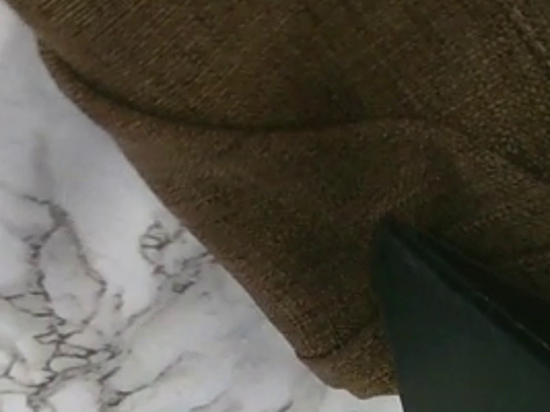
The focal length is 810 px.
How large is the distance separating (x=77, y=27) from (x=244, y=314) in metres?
0.077

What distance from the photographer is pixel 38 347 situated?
187 mm

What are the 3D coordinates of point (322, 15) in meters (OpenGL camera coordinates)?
(0.007, 0.030, -0.125)

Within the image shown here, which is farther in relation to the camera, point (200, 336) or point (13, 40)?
point (200, 336)

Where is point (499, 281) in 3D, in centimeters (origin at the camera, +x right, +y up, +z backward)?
(3.1, -1.0, -11.7)

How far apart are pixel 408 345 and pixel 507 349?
0.040m

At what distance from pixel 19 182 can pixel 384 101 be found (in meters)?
0.079

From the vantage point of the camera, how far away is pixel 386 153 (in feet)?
0.445

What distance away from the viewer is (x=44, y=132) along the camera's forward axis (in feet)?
0.519

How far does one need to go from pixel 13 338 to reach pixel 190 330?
1.69 inches

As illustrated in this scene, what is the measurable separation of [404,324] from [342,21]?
0.050m

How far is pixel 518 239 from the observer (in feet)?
0.445

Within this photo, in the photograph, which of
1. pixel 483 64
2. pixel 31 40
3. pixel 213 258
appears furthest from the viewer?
pixel 213 258

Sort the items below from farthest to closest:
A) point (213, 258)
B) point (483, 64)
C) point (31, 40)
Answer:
point (213, 258), point (31, 40), point (483, 64)

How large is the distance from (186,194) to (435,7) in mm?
52

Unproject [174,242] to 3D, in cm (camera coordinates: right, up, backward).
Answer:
(-2.1, -0.7, -16.9)

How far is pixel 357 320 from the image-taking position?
0.509 feet

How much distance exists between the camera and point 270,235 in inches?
5.76

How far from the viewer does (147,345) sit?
0.183 metres

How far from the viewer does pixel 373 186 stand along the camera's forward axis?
13.9 centimetres

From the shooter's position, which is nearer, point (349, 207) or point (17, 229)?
point (349, 207)

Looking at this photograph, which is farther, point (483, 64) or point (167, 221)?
point (167, 221)

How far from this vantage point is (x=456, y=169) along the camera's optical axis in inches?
5.30
